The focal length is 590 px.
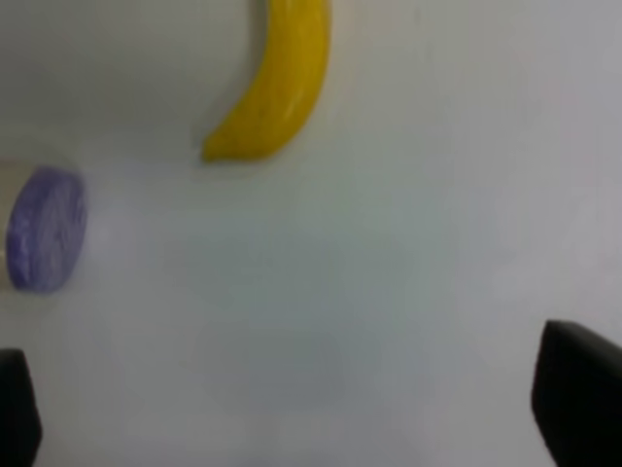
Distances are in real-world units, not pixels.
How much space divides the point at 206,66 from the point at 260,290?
0.12 metres

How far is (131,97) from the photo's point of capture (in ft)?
1.03

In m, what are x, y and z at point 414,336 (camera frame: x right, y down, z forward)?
(0.054, 0.050, 0.333)

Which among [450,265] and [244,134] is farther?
[450,265]

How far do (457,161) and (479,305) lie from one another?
8.0cm

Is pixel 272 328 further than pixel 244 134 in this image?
Yes

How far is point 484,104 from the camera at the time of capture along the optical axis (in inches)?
12.35

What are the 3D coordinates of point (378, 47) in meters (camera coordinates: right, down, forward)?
(0.032, -0.103, 0.310)

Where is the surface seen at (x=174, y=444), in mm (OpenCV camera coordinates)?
(-82, 114, 345)

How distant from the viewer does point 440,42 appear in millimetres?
310

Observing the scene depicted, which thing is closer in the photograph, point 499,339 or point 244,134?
point 244,134

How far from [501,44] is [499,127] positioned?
0.04 metres

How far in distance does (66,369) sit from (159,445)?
0.07m

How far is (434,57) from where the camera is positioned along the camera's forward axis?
1.020 feet

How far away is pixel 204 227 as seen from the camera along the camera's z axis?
12.78 inches

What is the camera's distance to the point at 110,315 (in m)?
0.33

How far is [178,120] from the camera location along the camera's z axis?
12.47 inches

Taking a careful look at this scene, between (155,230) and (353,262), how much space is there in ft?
0.36

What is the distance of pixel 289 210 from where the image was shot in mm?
323

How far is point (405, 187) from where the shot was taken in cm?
32.0

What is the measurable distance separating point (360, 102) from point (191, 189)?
10.1 cm
